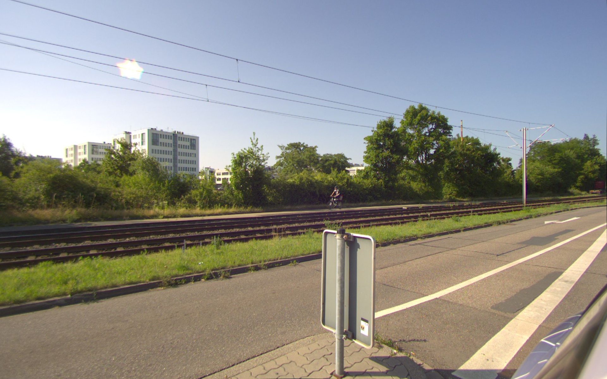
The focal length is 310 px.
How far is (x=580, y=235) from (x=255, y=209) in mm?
18842

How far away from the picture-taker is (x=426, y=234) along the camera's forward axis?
34.3ft

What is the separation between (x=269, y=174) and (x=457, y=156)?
25378 mm

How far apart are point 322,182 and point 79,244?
21383 millimetres

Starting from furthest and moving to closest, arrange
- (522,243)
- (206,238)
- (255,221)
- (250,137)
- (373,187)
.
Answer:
(373,187), (250,137), (255,221), (206,238), (522,243)

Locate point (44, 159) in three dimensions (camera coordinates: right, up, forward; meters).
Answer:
(-15.73, 1.57, 19.38)

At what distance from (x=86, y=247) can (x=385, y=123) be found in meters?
30.2

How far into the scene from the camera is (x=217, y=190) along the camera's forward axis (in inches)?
942

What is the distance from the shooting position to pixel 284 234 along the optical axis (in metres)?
11.3

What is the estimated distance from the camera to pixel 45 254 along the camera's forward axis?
854 centimetres

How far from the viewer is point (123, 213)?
18.8 meters

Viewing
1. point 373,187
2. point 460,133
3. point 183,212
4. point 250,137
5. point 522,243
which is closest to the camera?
point 522,243

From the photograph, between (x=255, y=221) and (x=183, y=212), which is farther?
(x=183, y=212)

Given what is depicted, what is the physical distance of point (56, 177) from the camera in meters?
18.2

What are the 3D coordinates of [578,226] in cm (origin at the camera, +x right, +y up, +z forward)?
(1102, -155, 1241)

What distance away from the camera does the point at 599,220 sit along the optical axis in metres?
14.7

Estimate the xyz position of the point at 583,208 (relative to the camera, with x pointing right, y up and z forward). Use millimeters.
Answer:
(20019, -1573, 22125)

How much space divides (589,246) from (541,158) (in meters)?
76.3

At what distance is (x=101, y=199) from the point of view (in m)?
19.4

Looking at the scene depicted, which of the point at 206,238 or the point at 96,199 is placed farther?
the point at 96,199

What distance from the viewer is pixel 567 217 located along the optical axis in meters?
16.4

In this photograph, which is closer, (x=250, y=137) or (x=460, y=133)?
(x=250, y=137)

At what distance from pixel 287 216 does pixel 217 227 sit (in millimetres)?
5853
